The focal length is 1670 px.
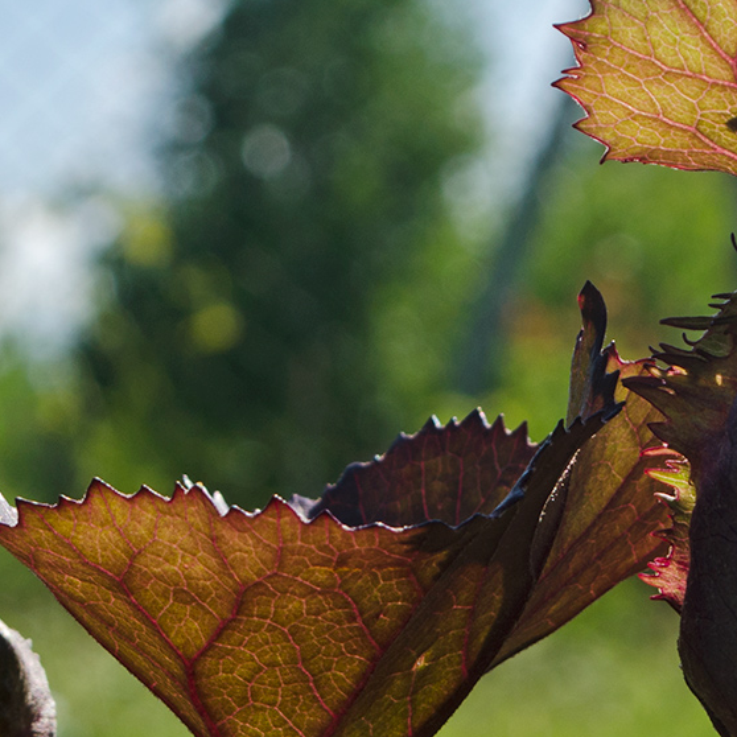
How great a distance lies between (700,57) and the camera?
1.02ft

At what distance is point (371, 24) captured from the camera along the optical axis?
45.9 ft

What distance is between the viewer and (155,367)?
9946 mm

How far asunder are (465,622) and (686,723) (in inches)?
222

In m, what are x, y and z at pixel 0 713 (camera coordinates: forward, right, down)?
(0.34, -0.07, 0.07)

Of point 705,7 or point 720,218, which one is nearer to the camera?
point 705,7

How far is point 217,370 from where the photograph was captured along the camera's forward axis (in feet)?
33.6

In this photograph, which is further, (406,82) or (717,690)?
(406,82)

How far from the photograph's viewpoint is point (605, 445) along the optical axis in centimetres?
32

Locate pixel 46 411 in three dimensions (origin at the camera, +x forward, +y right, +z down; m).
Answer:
(6.70, -1.26, 0.17)

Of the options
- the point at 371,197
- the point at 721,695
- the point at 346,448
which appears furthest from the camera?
the point at 371,197

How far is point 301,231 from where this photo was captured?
12.6 meters

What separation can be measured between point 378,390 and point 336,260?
3.52 ft

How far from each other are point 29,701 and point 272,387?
9887mm

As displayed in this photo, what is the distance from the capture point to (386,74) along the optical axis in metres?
13.7

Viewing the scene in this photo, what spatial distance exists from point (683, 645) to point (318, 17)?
13826 mm

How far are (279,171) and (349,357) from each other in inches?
72.4

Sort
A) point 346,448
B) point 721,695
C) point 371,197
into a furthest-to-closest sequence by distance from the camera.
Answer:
point 371,197 > point 346,448 > point 721,695

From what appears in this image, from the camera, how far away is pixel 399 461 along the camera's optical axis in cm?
40

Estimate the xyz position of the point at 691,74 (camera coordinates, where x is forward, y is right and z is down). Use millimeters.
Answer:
(314, 61, -56)

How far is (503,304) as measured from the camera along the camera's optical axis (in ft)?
15.7

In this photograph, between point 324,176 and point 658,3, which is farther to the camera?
point 324,176

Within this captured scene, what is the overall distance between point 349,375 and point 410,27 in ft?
11.6
